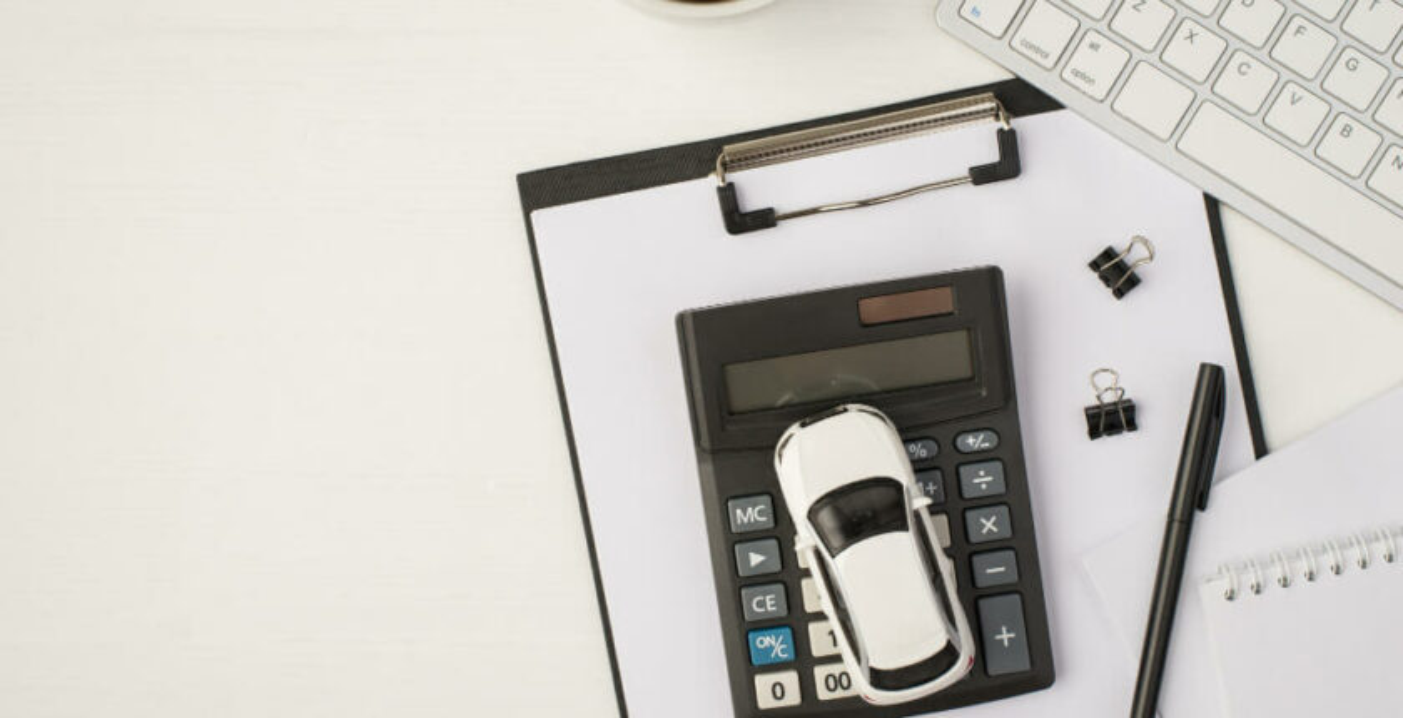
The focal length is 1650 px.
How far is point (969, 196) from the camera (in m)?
0.545
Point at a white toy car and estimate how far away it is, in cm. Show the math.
Location: (876, 555)
Edges: (822, 414), (926, 695)
Span in the image = sqrt((926 - 822)^2 + (695 - 414)^2) = 300 px
Real span ≈ 9.0 cm
Depth = focal length * real span / span in the image = 1650 * 9.0 / 300 = 49.5 cm
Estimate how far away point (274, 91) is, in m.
0.558
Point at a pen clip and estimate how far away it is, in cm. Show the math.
Location: (1211, 446)
Edges: (1200, 510), (1220, 369)
Span in the image = sqrt((1220 - 1200)^2 + (510 - 369)^2) = 142 px
Real span ≈ 4.6 cm
Depth = focal length * real span / span in the image = 1650 * 4.6 / 142 = 53.5 cm
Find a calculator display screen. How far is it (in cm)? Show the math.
Location: (847, 373)
Edges: (727, 389), (971, 353)
Span in the image = sqrt((971 - 727)^2 + (389 - 353)^2) = 247 px
Real span ≈ 7.9 cm
Depth = focal length * real span / span in the image = 1650 * 7.9 / 247 = 52.8 cm
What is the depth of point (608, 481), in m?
0.551
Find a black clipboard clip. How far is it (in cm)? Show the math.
Location: (862, 139)
Edges: (719, 186), (1009, 126)
Span in the image = sqrt((1009 - 719)^2 + (186 - 126)^2) = 296 px
Real span ≈ 9.8 cm
Depth = focal length * real span / span in the image = 1650 * 9.8 / 296 = 54.6 cm
